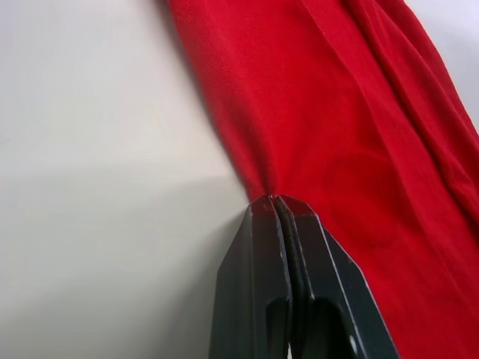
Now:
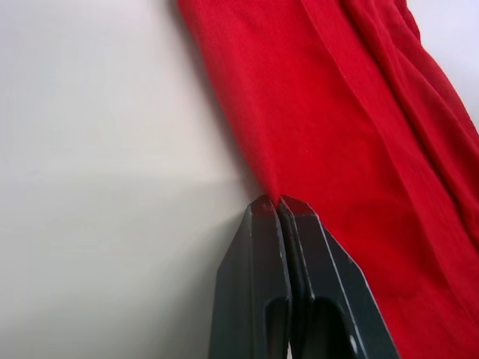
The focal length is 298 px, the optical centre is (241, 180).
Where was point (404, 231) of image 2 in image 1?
[384, 186]
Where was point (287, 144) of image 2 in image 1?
[264, 110]
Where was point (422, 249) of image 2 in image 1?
[401, 202]
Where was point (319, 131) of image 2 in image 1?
[296, 95]
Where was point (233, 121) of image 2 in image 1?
[209, 90]
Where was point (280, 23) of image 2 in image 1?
out of view
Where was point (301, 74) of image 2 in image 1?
[276, 39]
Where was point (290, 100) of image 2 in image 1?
[265, 66]
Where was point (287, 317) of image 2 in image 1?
on the gripper
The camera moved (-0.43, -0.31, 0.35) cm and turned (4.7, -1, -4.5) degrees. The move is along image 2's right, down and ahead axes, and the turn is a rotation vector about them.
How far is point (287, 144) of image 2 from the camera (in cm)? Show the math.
Same point in image 1: (264, 110)
Lens distortion: small
Without the rotation = (264, 110) rotated by (-4.7, 1, 4.5) degrees = (273, 137)
Parallax in x = 273 - 287 = -14 px
Pixels from centre = 273 - 241 = 32 px
Depth = (focal length · move right - pixels from centre · move ahead) / parallax = (298 · (-0.43) - 32 · 0.35) / (-14) = (-128.14 - 11.2) / (-14) = -139.34 / (-14) = 10.0 cm
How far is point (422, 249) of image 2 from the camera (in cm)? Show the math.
Same point in image 1: (401, 202)
Lens distortion: small
Without the rotation = (401, 202) rotated by (-4.7, 1, 4.5) degrees = (406, 240)
Parallax in x = 406 - 422 = -16 px
Pixels from centre = 406 - 241 = 165 px
Depth = (focal length · move right - pixels from centre · move ahead) / parallax = (298 · (-0.43) - 165 · 0.35) / (-16) = (-128.14 - 57.75) / (-16) = -185.89 / (-16) = 11.6 cm
